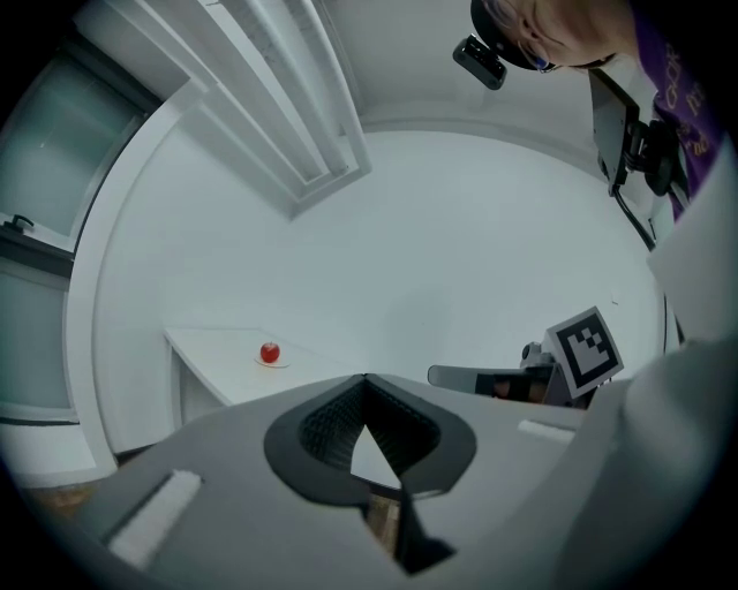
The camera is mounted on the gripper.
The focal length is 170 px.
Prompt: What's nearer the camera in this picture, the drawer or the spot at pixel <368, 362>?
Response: drawer not found

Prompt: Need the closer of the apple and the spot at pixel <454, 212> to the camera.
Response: apple

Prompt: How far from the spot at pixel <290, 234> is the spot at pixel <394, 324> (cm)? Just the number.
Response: 93.2

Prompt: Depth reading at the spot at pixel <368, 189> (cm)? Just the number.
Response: 105.4

